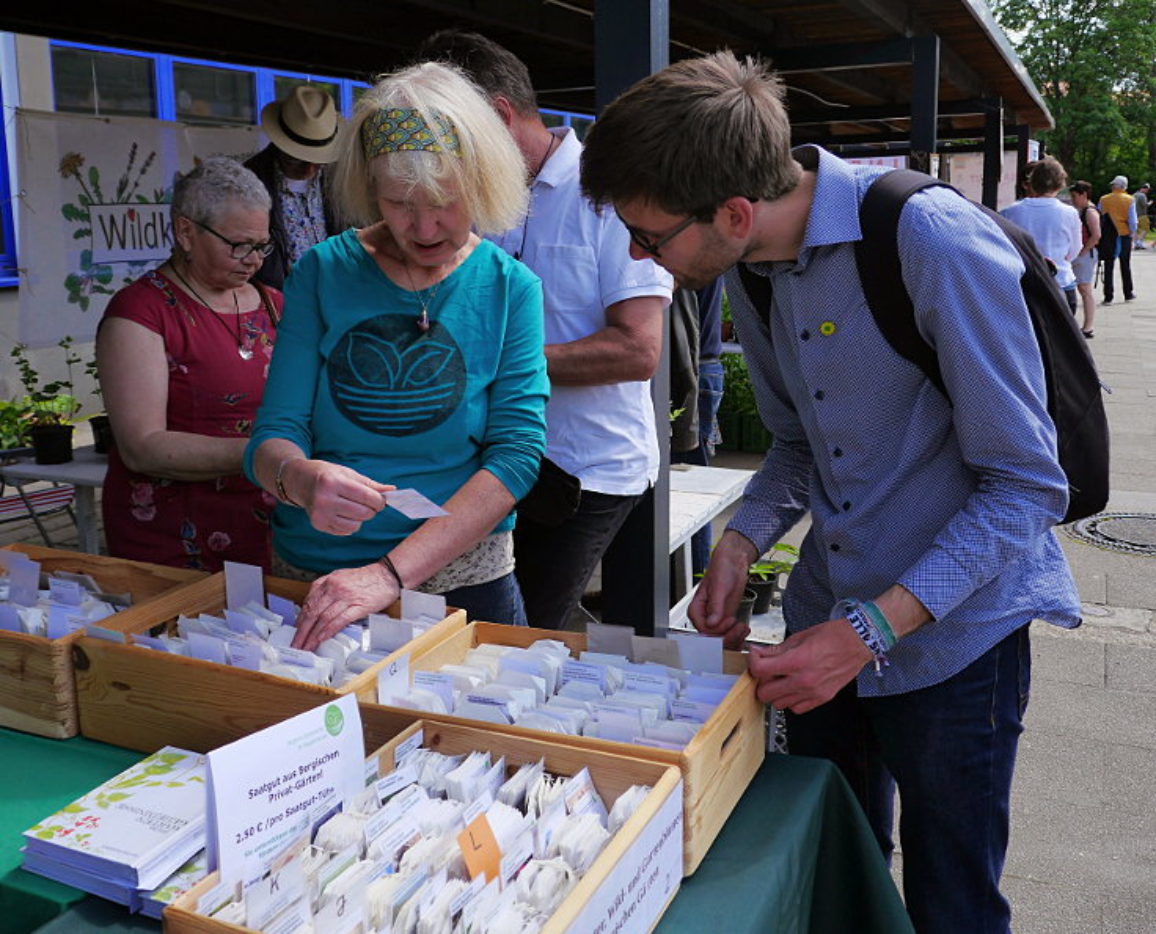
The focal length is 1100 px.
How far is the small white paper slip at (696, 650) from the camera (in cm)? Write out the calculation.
Endpoints: (669, 636), (722, 672)
Actual size ≈ 9.3 cm
Size in pixels = √((722 − 669)² + (672 − 636)²) = 64 px
Distance from the camera = focal length × actual size ÷ size in pixels = 1100 × 9.3 ÷ 64 = 159.8 cm
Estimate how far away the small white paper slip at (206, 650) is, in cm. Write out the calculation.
Endpoints: (183, 640), (227, 650)
Actual size ≈ 6.5 cm
Size in pixels = √((227 − 183)² + (650 − 640)²) = 45 px
Distance from the camera = focal length × actual size ÷ size in pixels = 1100 × 6.5 ÷ 45 = 158.9 cm
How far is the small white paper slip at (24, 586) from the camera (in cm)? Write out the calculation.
Endpoints: (24, 559), (23, 606)
Actual size ≈ 8.1 cm
Size in pixels = √((24 − 23)² + (606 − 559)²) = 47 px
Distance from the camera = focal length × actual size ÷ size in pixels = 1100 × 8.1 ÷ 47 = 189.6 cm
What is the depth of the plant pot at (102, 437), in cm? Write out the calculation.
Endpoints: (98, 415), (106, 455)
Actual size ≈ 17.1 cm
Size in pixels = √((106 − 98)² + (455 − 415)²) = 41 px
Distance from the camera = focal length × actual size ÷ size in pixels = 1100 × 17.1 ÷ 41 = 458.8 cm
